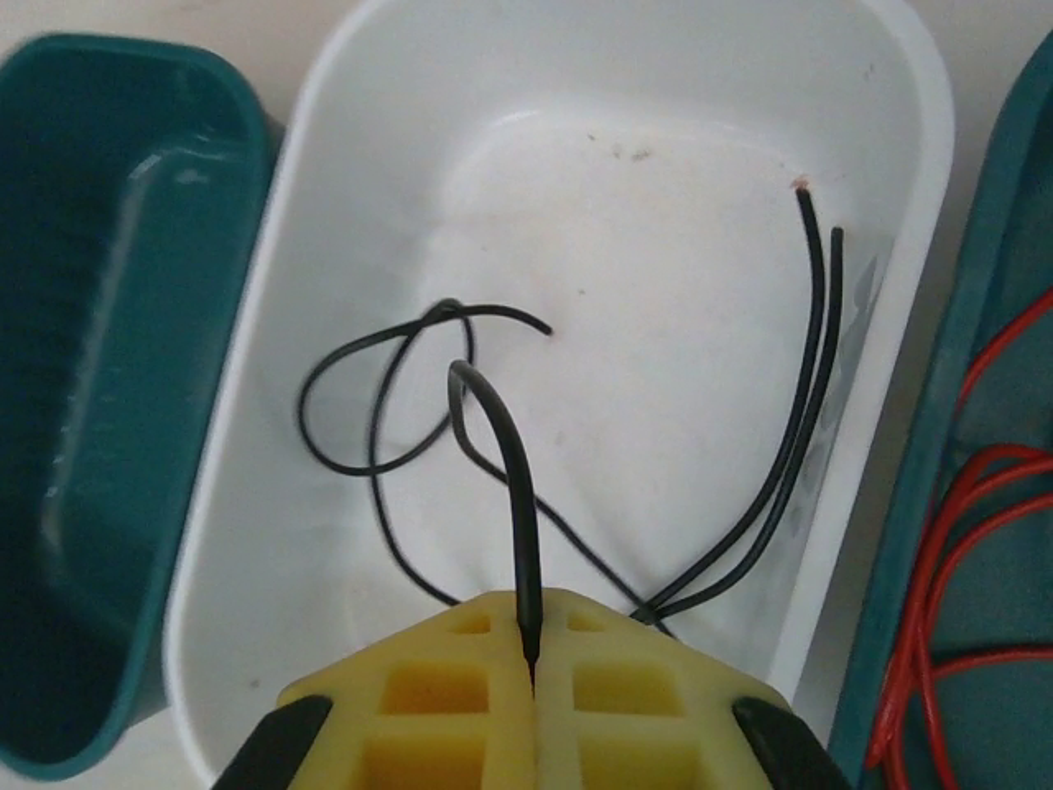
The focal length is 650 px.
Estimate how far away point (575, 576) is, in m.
0.205
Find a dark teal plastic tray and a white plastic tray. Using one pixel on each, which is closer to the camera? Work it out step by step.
Dark teal plastic tray: pixel (137, 155), depth: about 28.4 cm
White plastic tray: pixel (583, 163), depth: about 21.2 cm
Depths: 21.2 < 28.4
Closer: white plastic tray
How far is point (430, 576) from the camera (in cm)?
22.5
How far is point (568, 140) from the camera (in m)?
0.214
